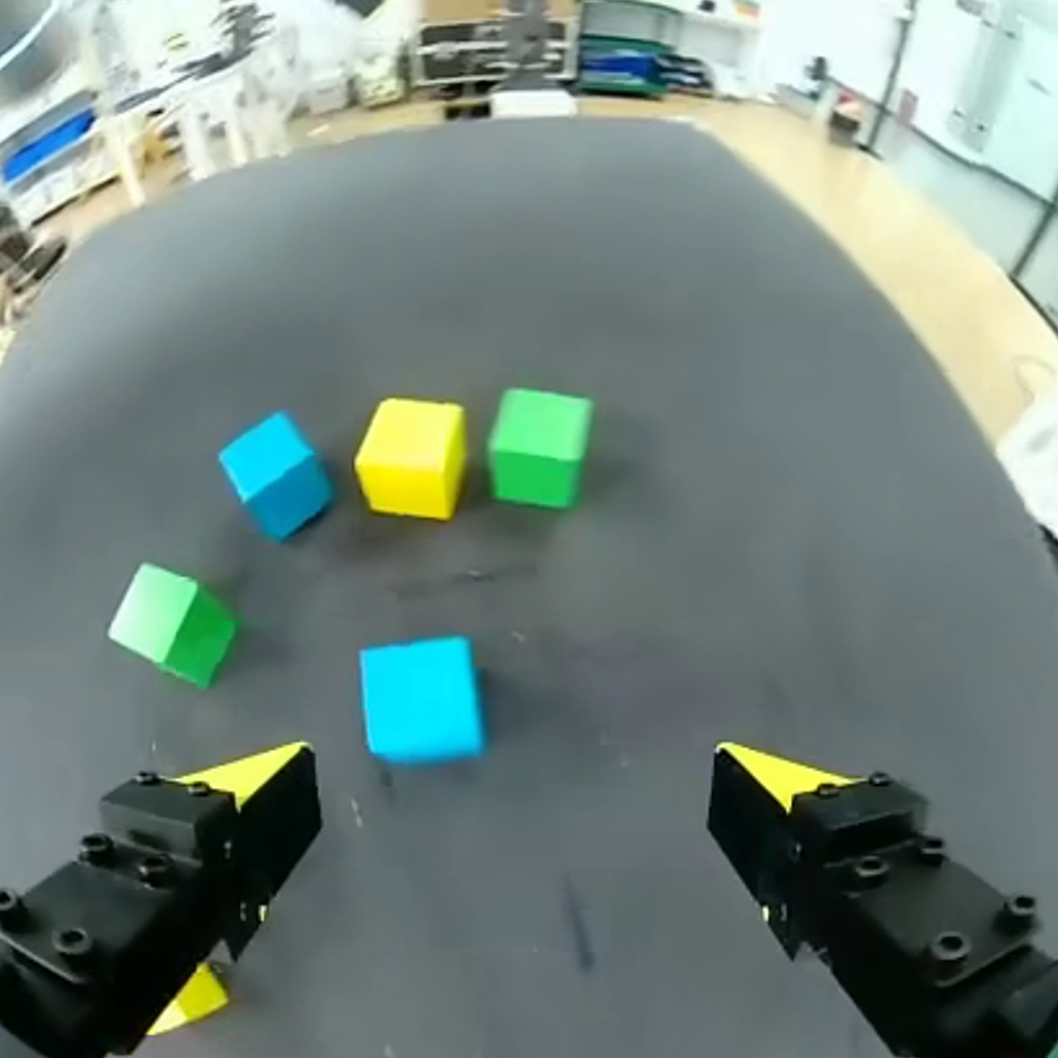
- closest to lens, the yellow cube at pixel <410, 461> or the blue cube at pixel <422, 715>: blue cube
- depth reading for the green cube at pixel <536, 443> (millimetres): 181
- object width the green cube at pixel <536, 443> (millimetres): 32
